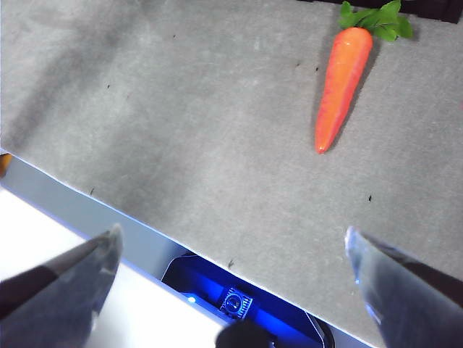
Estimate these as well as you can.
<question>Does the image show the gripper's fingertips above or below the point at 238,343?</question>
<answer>above</answer>
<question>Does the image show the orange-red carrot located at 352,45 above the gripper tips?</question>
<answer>yes</answer>
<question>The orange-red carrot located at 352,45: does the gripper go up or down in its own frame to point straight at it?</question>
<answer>up</answer>
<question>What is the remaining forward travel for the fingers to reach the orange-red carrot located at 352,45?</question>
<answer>10.0 inches</answer>
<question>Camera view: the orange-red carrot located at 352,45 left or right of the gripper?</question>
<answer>right</answer>
